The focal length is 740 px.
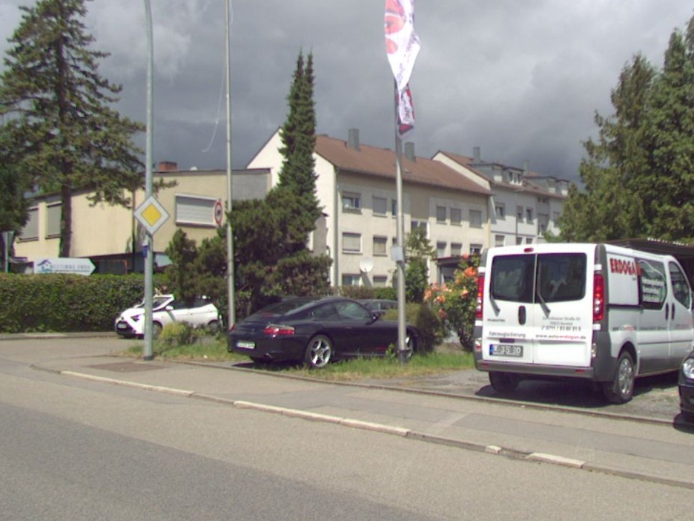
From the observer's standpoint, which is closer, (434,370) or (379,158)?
(434,370)

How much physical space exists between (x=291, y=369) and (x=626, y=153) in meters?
20.4

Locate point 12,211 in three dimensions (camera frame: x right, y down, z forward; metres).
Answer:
(-11.36, -1.63, 25.80)

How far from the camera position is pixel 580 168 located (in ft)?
99.5

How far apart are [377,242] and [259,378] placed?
1534 inches

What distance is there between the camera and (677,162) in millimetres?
26979

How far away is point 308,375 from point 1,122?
19804 mm

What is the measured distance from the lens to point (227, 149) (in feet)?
54.6

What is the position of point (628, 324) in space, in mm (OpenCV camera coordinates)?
(3505, 777, 9021)

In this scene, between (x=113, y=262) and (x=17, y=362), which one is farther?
(x=113, y=262)

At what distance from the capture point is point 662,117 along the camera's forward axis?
2746 centimetres

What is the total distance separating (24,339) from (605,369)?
19.4m

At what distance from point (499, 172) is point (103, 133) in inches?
1549

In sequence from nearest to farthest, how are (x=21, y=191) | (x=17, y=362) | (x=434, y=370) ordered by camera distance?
(x=434, y=370) < (x=17, y=362) < (x=21, y=191)

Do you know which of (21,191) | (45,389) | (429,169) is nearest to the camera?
(45,389)

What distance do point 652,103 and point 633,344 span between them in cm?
2180

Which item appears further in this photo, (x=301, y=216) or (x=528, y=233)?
(x=528, y=233)

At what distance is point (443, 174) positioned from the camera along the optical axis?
199 feet

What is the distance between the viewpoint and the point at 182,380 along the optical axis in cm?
1223

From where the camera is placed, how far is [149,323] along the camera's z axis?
79.1 feet

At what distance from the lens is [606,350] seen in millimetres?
8616

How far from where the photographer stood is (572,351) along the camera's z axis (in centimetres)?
879

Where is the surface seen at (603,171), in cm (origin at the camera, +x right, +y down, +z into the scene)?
(1077, -360, 3039)
